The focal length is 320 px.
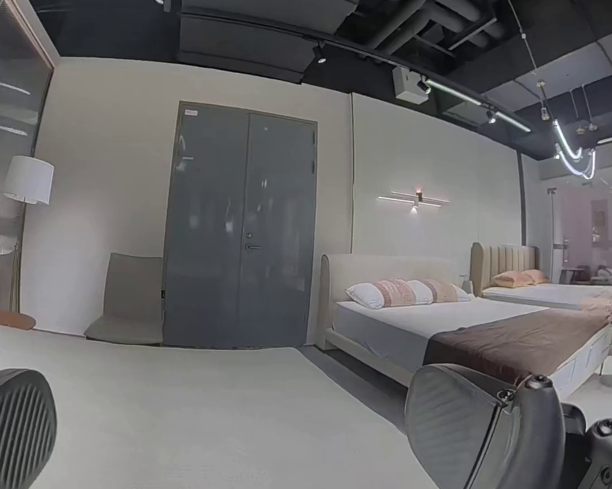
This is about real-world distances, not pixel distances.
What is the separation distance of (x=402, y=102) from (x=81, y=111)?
3.700 meters

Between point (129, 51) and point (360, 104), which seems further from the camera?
point (360, 104)

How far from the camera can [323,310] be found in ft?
10.101

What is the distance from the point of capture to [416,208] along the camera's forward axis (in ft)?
12.064

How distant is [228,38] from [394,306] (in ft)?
9.101

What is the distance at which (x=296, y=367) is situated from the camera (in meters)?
1.166

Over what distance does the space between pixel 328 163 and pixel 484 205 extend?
103.16 inches

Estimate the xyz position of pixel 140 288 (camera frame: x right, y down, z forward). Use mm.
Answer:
(-1042, 300, 1823)

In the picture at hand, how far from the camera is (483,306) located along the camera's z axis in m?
2.767

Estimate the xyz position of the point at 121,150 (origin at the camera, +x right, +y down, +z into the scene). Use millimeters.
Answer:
(-1636, -839, 2415)

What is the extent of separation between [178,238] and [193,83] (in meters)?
1.534

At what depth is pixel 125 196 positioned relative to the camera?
2.440 meters

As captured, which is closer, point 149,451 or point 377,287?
point 149,451

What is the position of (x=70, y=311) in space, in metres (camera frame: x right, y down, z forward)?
(-2.020, 0.650, 2.211)

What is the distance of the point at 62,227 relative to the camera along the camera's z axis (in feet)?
7.186

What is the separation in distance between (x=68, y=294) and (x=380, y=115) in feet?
12.443

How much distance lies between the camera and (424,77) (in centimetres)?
279.7

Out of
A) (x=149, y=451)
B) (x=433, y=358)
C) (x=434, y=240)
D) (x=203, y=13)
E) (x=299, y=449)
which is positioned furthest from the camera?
(x=434, y=240)

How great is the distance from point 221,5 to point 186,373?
246.4cm

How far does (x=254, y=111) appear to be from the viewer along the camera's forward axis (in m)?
2.927

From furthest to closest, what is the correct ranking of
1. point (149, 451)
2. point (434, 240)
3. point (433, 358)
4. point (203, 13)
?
point (434, 240) → point (203, 13) → point (433, 358) → point (149, 451)

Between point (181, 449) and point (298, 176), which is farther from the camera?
point (298, 176)

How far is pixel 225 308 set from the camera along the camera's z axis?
282.7cm
